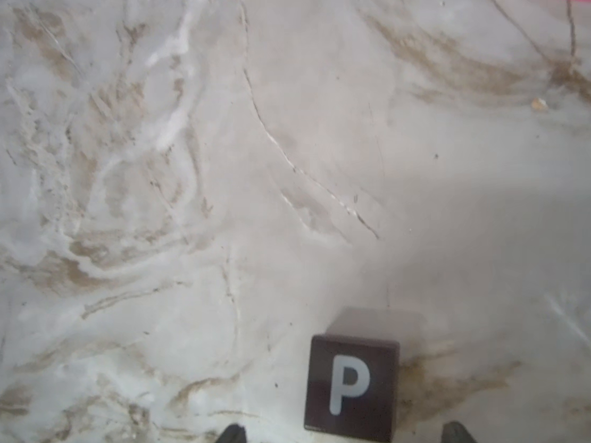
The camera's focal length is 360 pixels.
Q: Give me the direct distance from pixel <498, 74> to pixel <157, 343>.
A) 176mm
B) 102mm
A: A)
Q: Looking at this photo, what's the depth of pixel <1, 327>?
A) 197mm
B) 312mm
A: A)
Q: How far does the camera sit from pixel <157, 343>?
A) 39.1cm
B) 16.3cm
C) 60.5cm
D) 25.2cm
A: B)
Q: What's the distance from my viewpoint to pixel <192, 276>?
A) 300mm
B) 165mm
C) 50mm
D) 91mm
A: B)
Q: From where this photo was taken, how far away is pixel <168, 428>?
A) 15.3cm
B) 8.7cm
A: A)
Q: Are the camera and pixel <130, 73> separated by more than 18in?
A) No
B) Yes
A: A)
